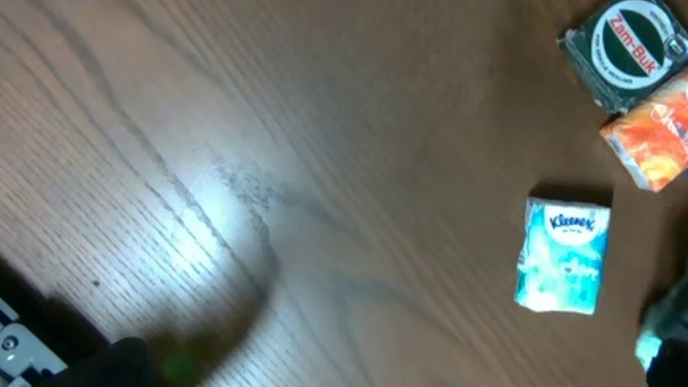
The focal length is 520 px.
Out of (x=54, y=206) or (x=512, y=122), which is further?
(x=54, y=206)

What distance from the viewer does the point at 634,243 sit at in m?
0.353

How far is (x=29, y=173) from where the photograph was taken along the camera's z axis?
37.6cm

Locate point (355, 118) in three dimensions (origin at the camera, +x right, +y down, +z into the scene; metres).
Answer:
(0.009, -0.052, 0.353)

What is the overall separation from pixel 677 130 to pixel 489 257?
5.89 inches

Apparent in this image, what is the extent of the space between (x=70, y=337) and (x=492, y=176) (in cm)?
32.4

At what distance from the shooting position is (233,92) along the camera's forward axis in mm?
357

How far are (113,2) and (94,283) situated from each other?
0.194 meters

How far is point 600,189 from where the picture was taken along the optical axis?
348 millimetres

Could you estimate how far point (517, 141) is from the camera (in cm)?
34.7

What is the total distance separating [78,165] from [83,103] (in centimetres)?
4.3

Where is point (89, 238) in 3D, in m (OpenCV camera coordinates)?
(-0.177, 0.032, 0.380)

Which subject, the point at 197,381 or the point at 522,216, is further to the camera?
the point at 197,381

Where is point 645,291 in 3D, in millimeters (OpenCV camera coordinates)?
(222, 72, 358)

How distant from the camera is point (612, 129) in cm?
32.1

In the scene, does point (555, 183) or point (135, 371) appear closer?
point (135, 371)

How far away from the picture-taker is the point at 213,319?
1.259ft

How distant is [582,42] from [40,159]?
372 millimetres

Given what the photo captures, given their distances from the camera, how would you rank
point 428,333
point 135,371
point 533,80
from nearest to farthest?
point 135,371 < point 533,80 < point 428,333

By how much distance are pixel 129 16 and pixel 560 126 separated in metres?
0.300

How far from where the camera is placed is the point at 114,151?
1.210 ft

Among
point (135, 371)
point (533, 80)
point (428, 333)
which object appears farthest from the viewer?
point (428, 333)

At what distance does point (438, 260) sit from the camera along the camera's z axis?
36.5cm
